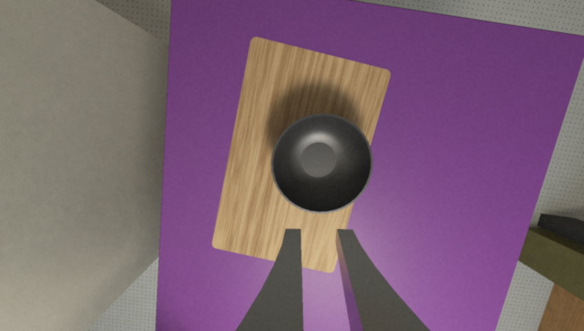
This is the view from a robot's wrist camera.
Give the depth of the bowl located at (321, 163) relative to the camera. Use centimeters. Format: JSON -> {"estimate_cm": 40.6}
what is distance of the spot at (48, 17) to the camera
Use centimeters. Format: JSON -> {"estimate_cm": 45.1}
In terms of distance to the camera, which is greater: the spot at (582, 67) or the spot at (527, 103)? Format: JSON -> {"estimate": "spot at (582, 67)"}
